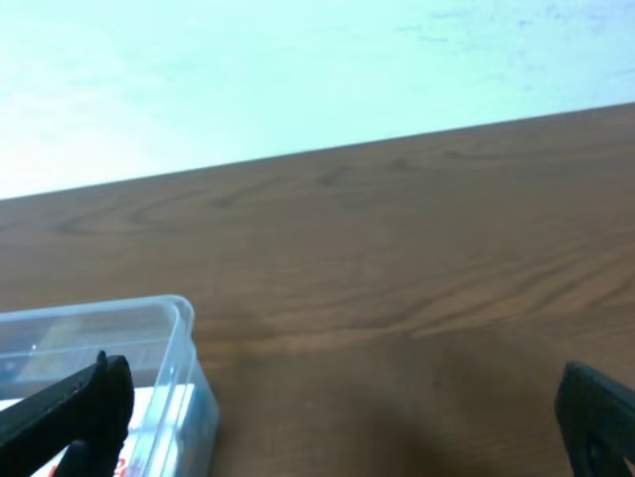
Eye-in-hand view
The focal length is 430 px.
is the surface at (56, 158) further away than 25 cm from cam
yep
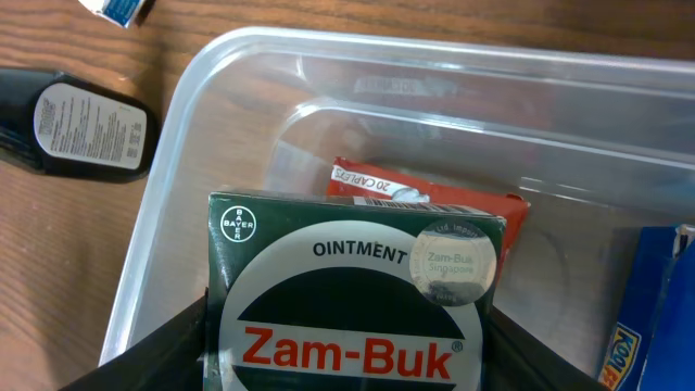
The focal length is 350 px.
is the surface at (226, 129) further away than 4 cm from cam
yep
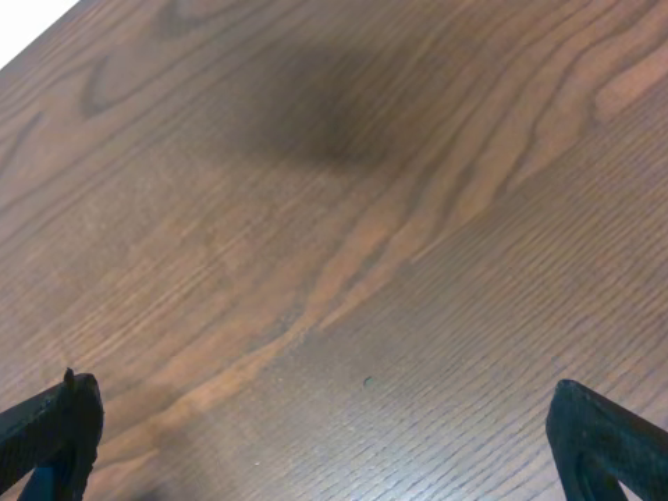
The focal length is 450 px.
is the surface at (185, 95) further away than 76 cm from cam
nope
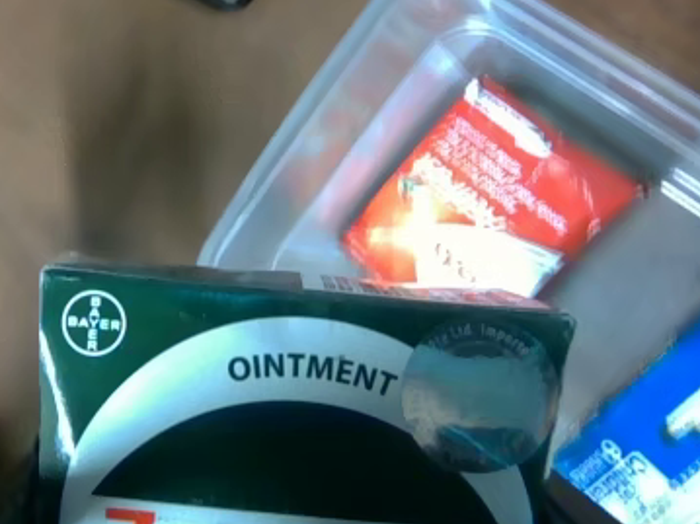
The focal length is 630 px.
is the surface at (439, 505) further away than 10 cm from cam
nope
